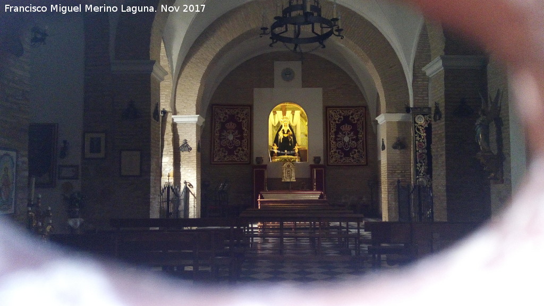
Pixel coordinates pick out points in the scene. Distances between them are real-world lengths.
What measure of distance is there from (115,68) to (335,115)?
11.4m

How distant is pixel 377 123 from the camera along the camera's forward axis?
18141mm

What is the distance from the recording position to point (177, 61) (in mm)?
12680

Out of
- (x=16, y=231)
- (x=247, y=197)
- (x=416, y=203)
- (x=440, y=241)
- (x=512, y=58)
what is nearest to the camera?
(x=512, y=58)

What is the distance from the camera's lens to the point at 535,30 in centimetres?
427

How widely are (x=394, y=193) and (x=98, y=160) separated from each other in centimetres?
807

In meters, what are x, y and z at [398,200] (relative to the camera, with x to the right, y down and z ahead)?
(3.32, 1.23, 12.36)

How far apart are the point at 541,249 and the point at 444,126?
4.35 meters

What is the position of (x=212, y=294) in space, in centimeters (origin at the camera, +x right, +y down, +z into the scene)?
(-69, 162, 541)

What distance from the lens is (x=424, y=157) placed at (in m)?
12.8

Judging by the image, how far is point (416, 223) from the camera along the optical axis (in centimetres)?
613

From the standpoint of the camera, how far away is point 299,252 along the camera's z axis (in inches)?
316

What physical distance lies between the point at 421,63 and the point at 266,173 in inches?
306

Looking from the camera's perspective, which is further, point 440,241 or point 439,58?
point 439,58

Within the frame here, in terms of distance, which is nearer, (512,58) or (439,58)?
(512,58)

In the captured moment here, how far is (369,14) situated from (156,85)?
648cm

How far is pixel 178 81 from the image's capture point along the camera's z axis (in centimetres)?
1367

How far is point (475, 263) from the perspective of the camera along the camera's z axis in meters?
4.57

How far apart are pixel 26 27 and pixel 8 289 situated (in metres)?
2.86

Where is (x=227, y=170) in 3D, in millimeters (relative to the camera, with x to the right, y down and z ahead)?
(-1732, 687, 18219)

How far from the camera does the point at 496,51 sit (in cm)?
489

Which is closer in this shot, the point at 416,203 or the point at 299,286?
the point at 299,286

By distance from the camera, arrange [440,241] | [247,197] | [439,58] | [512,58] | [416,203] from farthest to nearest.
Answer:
[247,197] → [416,203] → [439,58] → [440,241] → [512,58]
